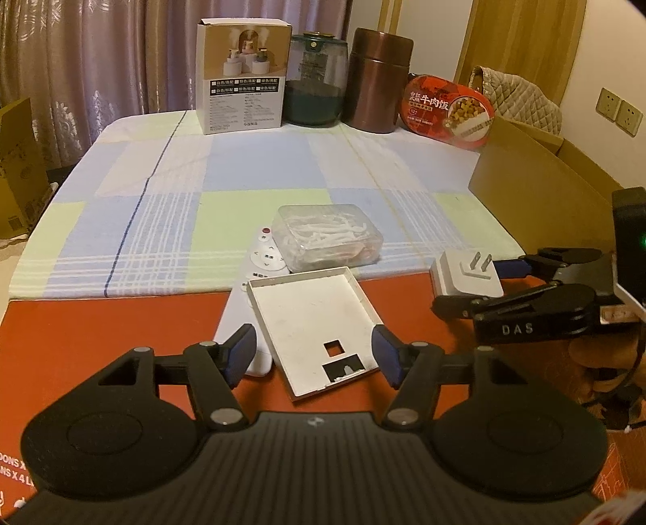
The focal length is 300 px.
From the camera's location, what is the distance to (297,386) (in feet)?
0.556

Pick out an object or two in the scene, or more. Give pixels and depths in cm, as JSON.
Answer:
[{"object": "white plastic cover plate", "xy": [313, 327], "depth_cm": 20.4}, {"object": "quilted bag", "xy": [521, 97], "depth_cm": 58.0}]

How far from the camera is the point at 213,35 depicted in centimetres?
32.2

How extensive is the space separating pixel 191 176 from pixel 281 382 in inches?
10.70

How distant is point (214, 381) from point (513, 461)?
0.076 m

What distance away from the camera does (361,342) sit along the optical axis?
0.680ft

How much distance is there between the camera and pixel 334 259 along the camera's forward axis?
0.247 meters

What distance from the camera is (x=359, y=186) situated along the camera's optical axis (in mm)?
371

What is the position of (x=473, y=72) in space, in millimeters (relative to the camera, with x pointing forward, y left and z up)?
(560, -383, 449)

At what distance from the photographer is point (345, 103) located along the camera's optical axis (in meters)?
0.514

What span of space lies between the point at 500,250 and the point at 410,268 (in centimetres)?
14.2

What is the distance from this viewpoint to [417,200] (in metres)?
0.369

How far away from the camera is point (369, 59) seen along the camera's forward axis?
437 mm

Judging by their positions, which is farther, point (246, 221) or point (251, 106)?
point (251, 106)

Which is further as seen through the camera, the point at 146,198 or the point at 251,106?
the point at 251,106

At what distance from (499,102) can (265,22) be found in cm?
57.9

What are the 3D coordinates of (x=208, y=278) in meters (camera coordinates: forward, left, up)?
(0.237, 0.088, -0.018)

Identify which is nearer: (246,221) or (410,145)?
(246,221)
